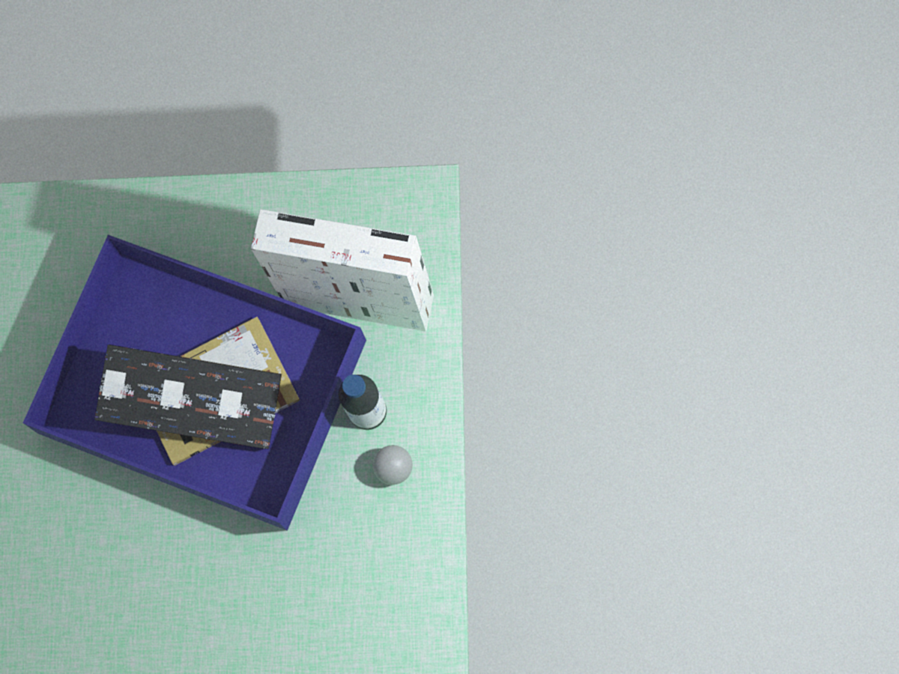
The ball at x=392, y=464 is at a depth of 264 cm.
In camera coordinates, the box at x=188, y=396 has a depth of 267 cm.
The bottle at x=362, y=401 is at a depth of 258 cm.
